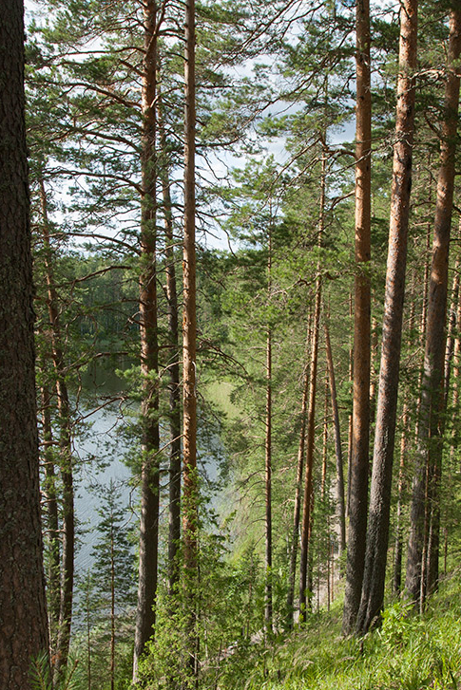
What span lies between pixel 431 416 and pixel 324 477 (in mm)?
17349

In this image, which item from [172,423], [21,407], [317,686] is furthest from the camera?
[172,423]

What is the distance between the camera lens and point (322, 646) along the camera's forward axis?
19.2ft

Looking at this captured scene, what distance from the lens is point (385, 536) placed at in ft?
21.8

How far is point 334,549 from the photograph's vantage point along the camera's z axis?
2680 cm

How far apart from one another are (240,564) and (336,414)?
12.0m

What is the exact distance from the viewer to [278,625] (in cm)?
699

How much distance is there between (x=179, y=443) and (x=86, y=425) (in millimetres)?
1977

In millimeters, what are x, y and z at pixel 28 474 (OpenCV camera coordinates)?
(-1165, 760, 3352)

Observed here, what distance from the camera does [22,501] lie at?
129 inches

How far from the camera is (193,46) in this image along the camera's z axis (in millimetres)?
7160

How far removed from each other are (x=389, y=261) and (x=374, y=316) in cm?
1199

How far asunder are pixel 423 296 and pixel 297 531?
26.0ft

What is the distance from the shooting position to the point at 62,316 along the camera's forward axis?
8173 millimetres

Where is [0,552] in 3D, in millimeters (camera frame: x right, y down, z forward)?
(-1283, 1172, 3196)

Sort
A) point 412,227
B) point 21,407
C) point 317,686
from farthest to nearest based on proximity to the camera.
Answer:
1. point 412,227
2. point 317,686
3. point 21,407

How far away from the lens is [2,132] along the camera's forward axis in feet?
11.2

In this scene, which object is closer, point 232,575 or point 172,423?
point 232,575

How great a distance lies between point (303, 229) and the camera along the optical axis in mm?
9022

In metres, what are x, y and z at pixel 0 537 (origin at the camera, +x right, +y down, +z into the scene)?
(-1.28, 1.09, 3.20)

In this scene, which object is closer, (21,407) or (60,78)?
(21,407)

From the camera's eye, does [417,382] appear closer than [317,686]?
No

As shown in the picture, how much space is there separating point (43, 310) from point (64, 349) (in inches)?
146
